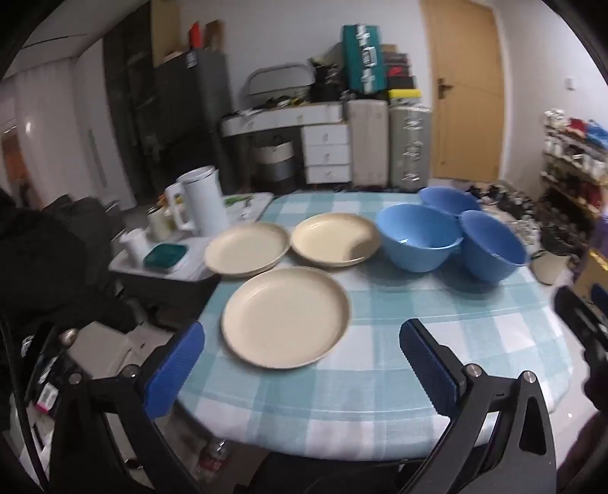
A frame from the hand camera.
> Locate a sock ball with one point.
can't see any sock ball
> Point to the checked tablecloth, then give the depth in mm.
(342, 380), 255mm
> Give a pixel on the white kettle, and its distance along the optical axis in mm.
(203, 201), 711mm
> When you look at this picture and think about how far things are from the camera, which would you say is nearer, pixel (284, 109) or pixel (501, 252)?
pixel (501, 252)
